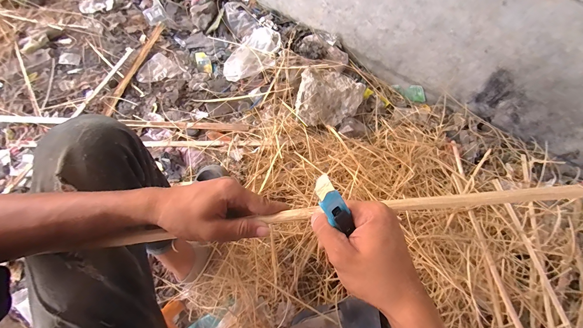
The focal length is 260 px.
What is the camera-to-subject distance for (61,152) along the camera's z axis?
321mm

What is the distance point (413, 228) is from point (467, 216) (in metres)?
0.175

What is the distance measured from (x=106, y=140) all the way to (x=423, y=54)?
2.877ft

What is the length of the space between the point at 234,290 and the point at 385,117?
0.724 meters

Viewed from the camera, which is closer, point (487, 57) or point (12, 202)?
point (12, 202)

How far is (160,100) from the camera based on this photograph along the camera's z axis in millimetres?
919

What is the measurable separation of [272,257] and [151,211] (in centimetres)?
50.0

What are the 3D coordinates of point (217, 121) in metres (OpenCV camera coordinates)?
(-0.253, -0.146, 0.887)

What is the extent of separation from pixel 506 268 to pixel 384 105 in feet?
1.976

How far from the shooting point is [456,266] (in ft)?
2.334

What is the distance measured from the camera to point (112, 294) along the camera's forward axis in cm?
36.9

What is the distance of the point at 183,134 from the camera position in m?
0.857

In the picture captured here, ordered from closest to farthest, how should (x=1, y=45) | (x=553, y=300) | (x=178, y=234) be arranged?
(x=178, y=234)
(x=553, y=300)
(x=1, y=45)

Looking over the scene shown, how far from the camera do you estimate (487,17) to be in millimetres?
649

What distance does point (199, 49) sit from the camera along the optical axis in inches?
39.56

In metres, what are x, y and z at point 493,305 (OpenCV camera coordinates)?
(0.548, 0.383, 0.702)

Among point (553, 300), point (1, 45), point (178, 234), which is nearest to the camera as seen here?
point (178, 234)

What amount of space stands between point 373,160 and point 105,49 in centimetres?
104.8

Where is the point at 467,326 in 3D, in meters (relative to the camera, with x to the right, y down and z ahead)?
(0.463, 0.425, 0.679)

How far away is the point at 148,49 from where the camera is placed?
978mm

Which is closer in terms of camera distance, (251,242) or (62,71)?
(251,242)

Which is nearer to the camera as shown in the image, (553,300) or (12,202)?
(12,202)

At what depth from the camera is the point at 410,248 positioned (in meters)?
0.727
